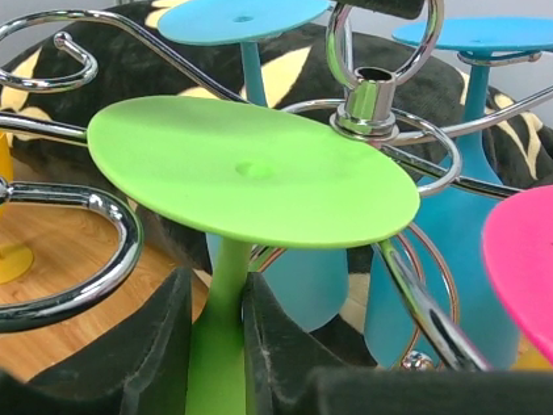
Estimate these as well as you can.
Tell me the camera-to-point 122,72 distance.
52.2 centimeters
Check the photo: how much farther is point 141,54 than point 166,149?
40.3 centimeters
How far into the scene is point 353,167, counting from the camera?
12.7 centimeters
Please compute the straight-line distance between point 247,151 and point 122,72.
44.4 centimeters
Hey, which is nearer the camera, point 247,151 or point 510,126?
point 247,151
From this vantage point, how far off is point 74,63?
57.3 centimeters
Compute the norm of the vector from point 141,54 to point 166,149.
44.3 centimeters
